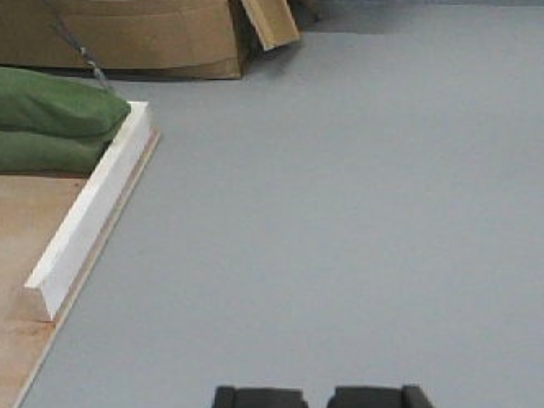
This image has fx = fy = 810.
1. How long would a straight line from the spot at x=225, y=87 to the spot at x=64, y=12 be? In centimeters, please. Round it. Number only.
45
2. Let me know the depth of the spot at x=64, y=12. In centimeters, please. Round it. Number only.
217
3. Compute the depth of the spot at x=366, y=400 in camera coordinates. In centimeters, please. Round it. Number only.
14
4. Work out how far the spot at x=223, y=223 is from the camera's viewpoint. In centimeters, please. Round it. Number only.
171
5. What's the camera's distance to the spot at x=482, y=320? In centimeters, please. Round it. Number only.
143
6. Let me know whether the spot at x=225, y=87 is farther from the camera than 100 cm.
Yes.
